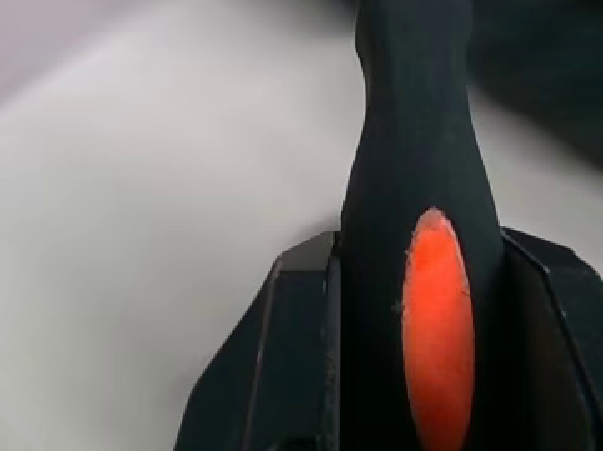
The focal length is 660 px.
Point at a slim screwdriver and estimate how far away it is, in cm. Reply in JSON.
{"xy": [433, 318], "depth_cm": 7.5}
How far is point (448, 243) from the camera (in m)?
0.078
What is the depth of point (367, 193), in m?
0.083
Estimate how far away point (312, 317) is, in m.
0.067
